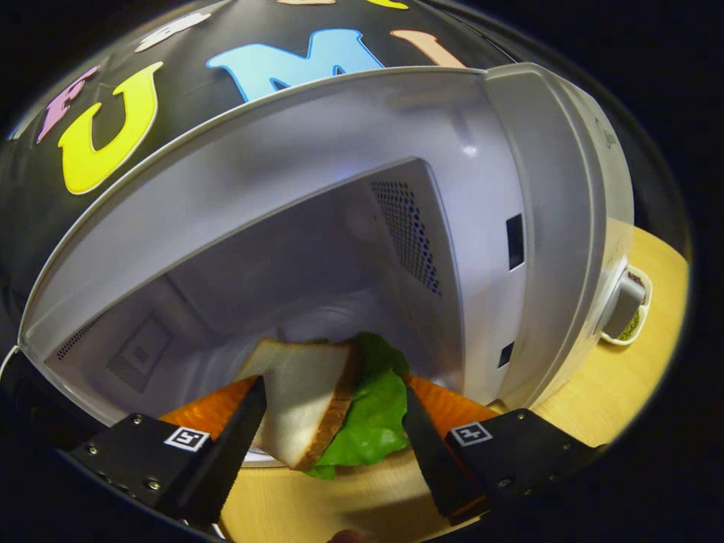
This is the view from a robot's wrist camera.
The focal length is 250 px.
[request] How much farther than the spot at <212, 419> is the spot at <409, 421> from the camera in meters? Roughly is fine.
[reply] Depth difference is 0.03 m.
[request] Could you estimate how far the spot at <186, 116> is from the camera in meters? Roughly is fine.
[reply] Close to 0.24 m.
[request] The spot at <234, 404> is how far from the camera in meters? Roughly is fine.
[reply] The depth is 0.09 m.
[request] Work out how far the spot at <479, 424> is from the spot at <186, 116>. I need it in meters. Roughly is fine.
[reply] Looks like 0.52 m.
[request] What's the length of the vector from the spot at <243, 431> to the spot at <234, 404> in meters? Roughly is fine.
[reply] It's about 0.02 m.
[request] Estimate the distance that separates the spot at <409, 421> and the spot at <432, 408>. I need it in meters. Roughly is fine.
[reply] roughly 0.02 m
[request] How far does the spot at <432, 408> lie from the point of view of this shot in meters? Roughly is fine.
[reply] The depth is 0.10 m.
[request] Work out how far the spot at <479, 424> is from the camera's viewpoint. I need it in meters. Roughly is fine.
[reply] It's about 0.07 m away.
